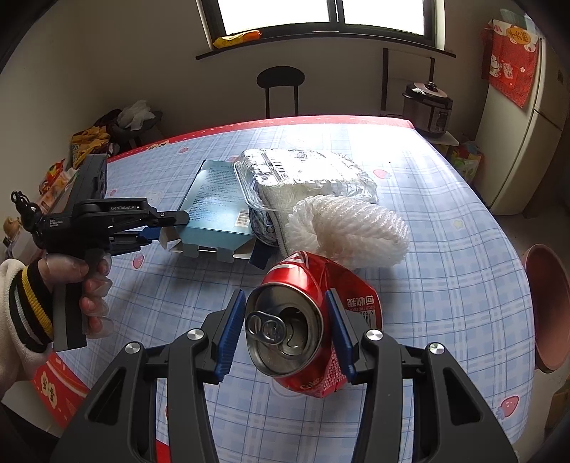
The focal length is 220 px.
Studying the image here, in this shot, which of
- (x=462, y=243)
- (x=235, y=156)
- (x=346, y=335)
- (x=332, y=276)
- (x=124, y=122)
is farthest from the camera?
(x=124, y=122)

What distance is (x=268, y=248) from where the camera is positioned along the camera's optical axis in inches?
9.87

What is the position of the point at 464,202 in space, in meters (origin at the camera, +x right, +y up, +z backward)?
(0.259, 0.050, -0.234)

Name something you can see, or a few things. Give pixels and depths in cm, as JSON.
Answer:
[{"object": "table", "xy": [445, 249], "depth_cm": 22.0}, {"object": "crushed red cola can", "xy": [306, 321], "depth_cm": 10.4}]

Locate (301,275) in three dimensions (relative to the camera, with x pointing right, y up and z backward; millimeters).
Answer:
(10, -21, -119)

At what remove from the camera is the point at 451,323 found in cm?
16.9

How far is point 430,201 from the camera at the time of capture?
10.54 inches

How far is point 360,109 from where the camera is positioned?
3.749ft

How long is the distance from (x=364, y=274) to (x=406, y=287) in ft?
0.165

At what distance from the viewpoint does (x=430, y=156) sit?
0.315 meters

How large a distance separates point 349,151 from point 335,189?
165 millimetres

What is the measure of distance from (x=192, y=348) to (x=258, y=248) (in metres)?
0.180

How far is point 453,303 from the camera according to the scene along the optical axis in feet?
0.592

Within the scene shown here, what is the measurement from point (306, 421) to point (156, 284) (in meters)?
0.245

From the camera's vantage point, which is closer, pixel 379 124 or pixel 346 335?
pixel 346 335

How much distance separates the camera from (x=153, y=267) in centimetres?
27.5

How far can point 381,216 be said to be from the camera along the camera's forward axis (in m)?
0.183

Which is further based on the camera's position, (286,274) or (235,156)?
(235,156)
